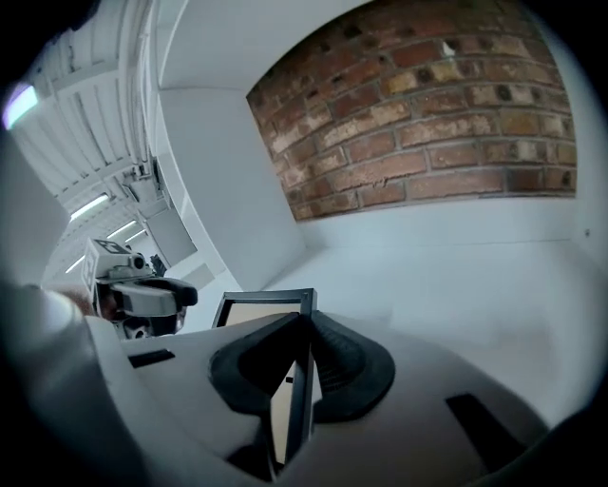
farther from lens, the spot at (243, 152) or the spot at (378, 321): spot at (243, 152)
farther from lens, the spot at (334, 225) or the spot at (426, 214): spot at (334, 225)
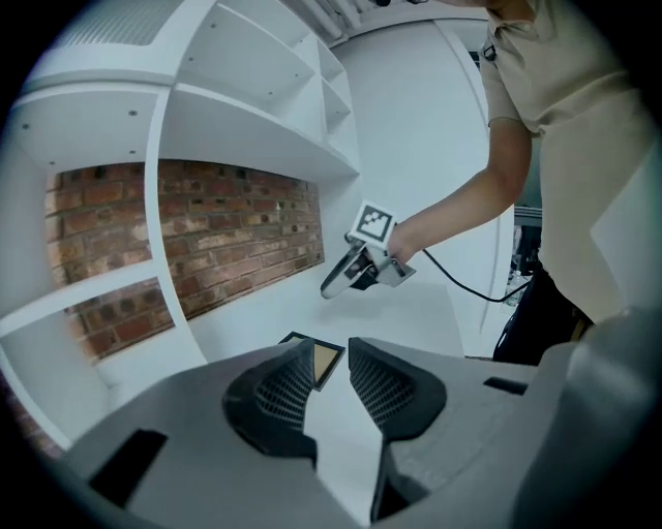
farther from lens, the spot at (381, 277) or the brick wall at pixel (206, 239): brick wall at pixel (206, 239)
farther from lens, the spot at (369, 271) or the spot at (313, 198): spot at (313, 198)
